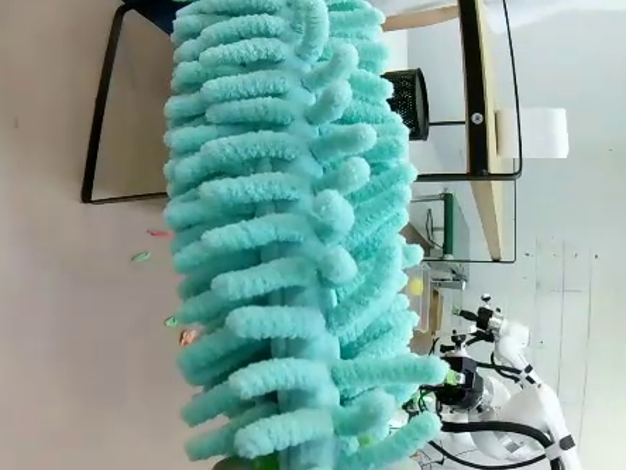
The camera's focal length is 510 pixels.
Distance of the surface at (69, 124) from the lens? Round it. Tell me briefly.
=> The depth at the surface at (69, 124) is 41 cm.
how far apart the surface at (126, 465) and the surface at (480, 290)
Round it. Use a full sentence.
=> The vector from the surface at (126, 465) to the surface at (480, 290) has a length of 330 cm.
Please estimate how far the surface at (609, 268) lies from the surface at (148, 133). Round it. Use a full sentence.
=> In the real scene, the surface at (609, 268) and the surface at (148, 133) are separated by 347 cm, point to point.
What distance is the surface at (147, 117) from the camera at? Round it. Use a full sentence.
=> Relative to the camera, the surface at (147, 117) sits at a depth of 51 cm.
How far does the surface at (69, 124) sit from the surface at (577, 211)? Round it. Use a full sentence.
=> Going straight from the surface at (577, 211) to the surface at (69, 124) covers 359 cm.
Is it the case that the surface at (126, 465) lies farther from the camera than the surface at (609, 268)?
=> Nope.
